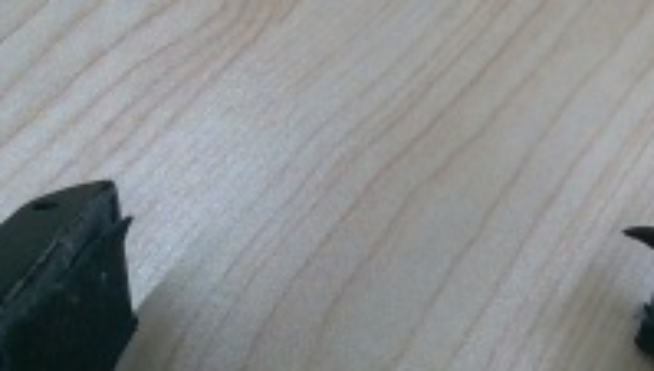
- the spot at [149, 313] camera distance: 11 cm
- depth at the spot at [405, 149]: 12 cm
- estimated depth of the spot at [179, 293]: 11 cm
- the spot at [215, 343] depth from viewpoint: 11 cm
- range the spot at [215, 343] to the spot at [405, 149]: 5 cm
